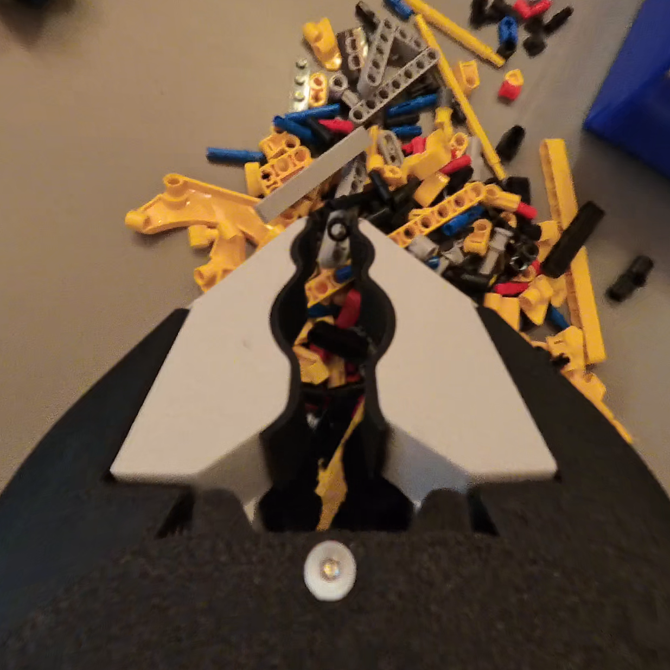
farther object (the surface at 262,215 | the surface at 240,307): The surface at 262,215
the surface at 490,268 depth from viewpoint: 18 centimetres
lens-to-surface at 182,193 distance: 17 centimetres
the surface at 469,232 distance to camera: 17 centimetres
